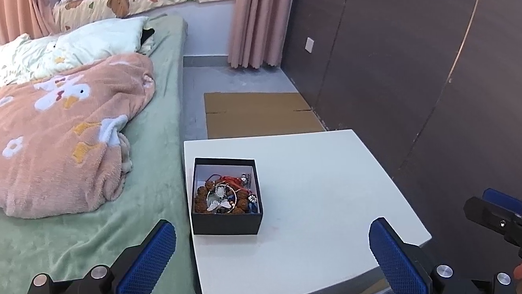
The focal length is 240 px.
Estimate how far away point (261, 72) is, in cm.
193.5
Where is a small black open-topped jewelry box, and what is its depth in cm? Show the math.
Position in the image: (226, 205)
Edges: (192, 196), (260, 196)
Span in pixels = 260 - 192 = 68 px
Real span ≈ 11.2 cm
Depth = focal length * real span / span in pixels = 240 * 11.2 / 68 = 39.5 cm
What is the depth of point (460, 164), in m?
0.629
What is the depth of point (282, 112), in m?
1.520
